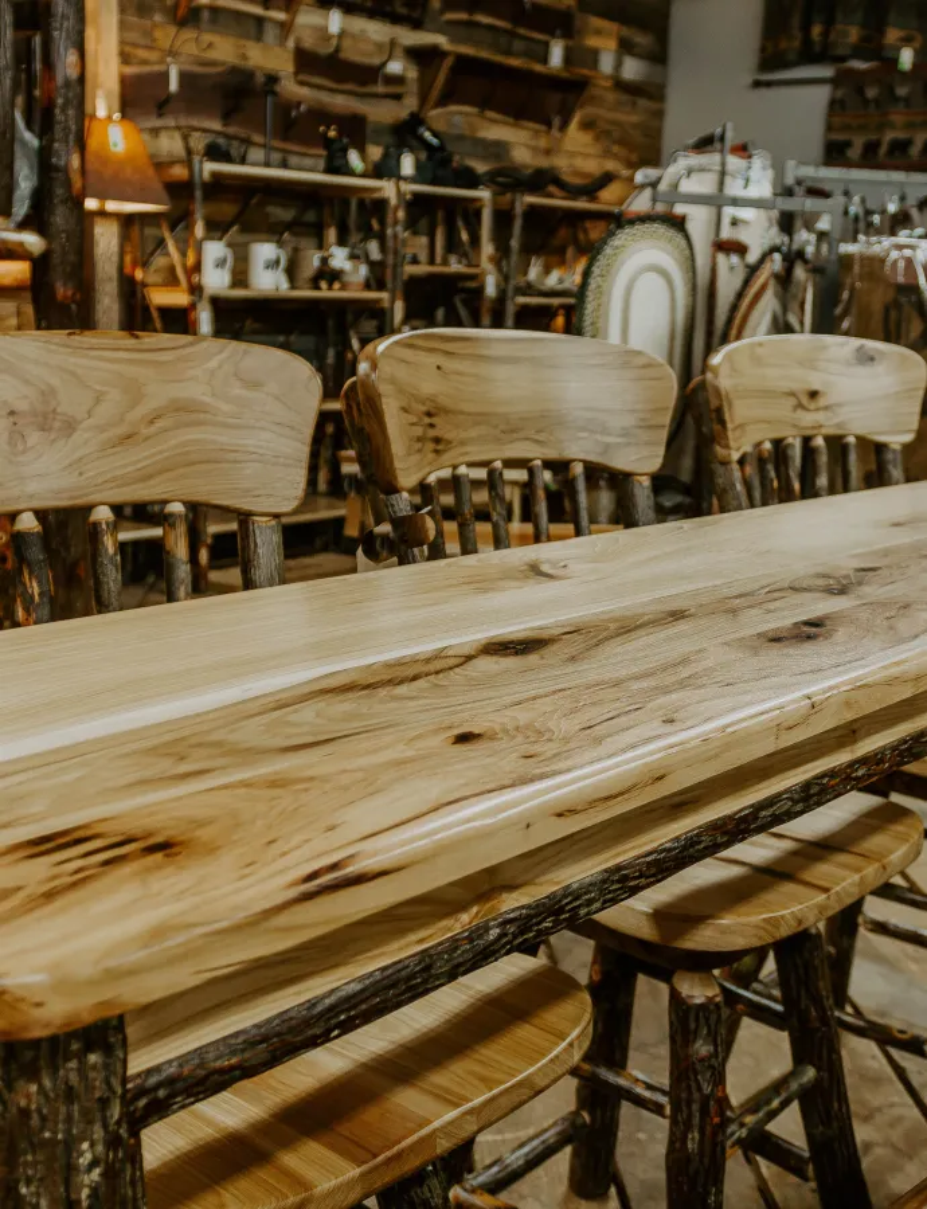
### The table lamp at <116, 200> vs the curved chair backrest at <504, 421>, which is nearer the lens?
Pretty sure it's the curved chair backrest.

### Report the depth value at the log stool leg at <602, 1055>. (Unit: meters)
About 2.347 meters from the camera.

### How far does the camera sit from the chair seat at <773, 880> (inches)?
Approximately 85.5 inches.

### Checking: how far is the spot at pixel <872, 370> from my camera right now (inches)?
Close to 122.7 inches.

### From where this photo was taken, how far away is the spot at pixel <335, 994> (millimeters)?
1513 millimeters.

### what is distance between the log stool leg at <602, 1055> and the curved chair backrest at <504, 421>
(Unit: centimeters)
Best guess: 87.9 centimeters.

